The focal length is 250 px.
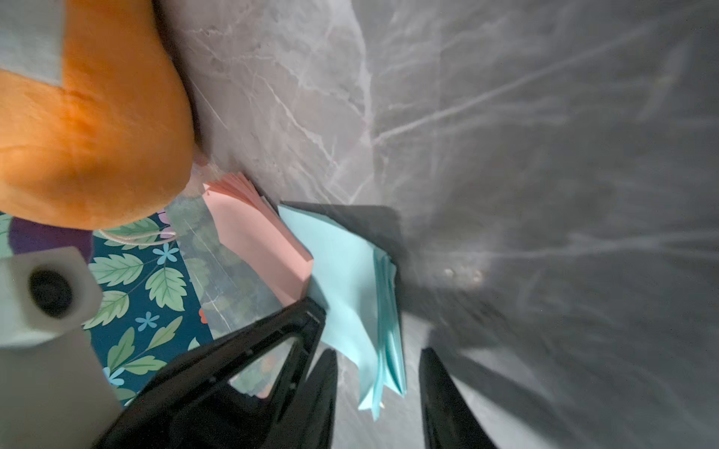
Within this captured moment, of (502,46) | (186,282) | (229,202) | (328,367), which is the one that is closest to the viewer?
(502,46)

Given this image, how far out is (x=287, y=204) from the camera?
0.13 meters

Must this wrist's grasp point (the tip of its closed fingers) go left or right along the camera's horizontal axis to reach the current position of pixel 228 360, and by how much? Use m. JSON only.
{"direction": "left", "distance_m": 0.058}

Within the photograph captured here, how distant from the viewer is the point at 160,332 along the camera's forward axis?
418 millimetres

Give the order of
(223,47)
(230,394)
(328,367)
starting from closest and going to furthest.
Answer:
(328,367)
(230,394)
(223,47)

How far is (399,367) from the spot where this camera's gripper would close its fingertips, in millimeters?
15

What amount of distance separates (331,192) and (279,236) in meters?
0.05

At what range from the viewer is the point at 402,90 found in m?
0.07

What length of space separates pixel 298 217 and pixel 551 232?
10.1 centimetres

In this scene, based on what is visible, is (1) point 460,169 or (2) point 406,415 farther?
(2) point 406,415

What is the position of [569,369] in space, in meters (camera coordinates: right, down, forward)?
(0.053, 0.038, 0.067)

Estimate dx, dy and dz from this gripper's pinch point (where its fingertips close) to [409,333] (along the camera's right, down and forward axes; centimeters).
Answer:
(1.5, -0.7, 0.7)

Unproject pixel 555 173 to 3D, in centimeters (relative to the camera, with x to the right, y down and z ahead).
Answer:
(4.1, -0.9, 5.7)

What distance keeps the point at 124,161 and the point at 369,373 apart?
15.8cm

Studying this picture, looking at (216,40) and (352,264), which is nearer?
(352,264)

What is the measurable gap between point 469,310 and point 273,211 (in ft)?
0.36

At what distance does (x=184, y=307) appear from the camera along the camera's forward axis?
440 millimetres

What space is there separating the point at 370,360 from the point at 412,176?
0.08 metres

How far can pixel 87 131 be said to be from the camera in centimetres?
11.6

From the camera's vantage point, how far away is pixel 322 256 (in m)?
0.12

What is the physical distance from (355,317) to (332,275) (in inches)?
0.82

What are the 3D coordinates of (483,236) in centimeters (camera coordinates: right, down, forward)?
(3.2, 0.5, 7.1)

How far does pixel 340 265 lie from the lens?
113 mm

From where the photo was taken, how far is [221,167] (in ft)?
0.57

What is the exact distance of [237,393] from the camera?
0.11 meters

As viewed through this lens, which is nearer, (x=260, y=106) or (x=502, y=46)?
(x=502, y=46)

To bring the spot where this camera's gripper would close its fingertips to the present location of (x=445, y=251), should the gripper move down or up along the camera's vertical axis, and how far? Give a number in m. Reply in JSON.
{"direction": "up", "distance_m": 0.041}
